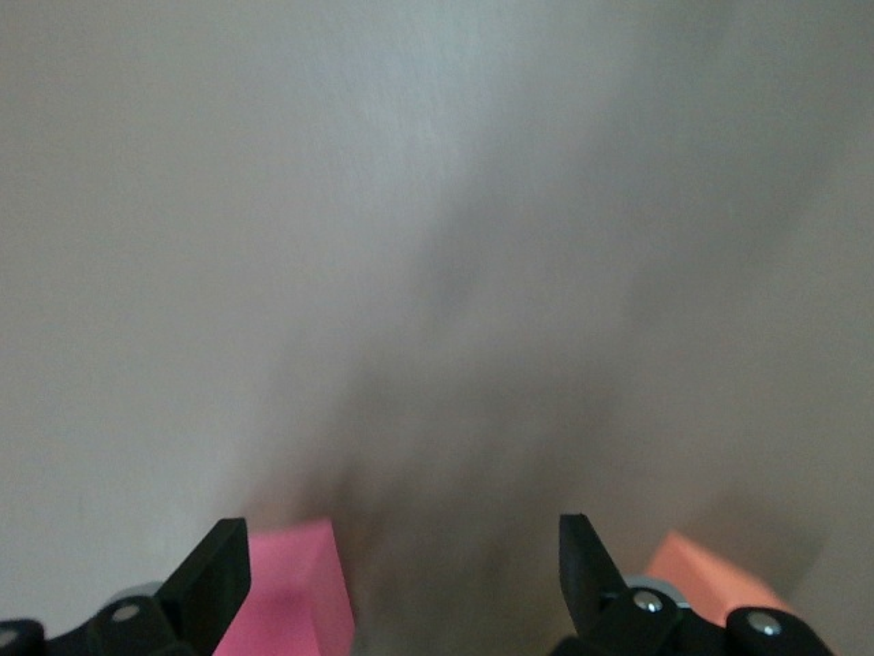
With respect to the fingers, the orange block at x=708, y=580 is located on the right.
The forward distance from the fingertips along the gripper's axis to the orange block at x=708, y=580 is 5.6 centimeters.
